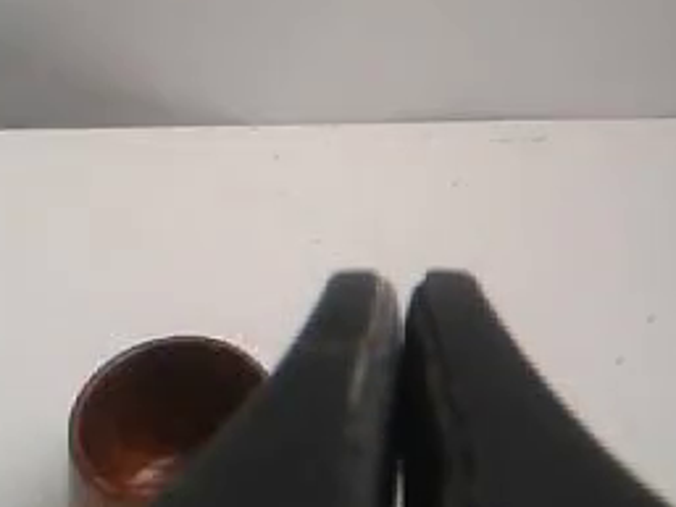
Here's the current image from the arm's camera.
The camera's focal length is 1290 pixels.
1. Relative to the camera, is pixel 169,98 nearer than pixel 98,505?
no
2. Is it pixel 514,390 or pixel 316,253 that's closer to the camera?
pixel 514,390
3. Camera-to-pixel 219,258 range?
605 millimeters
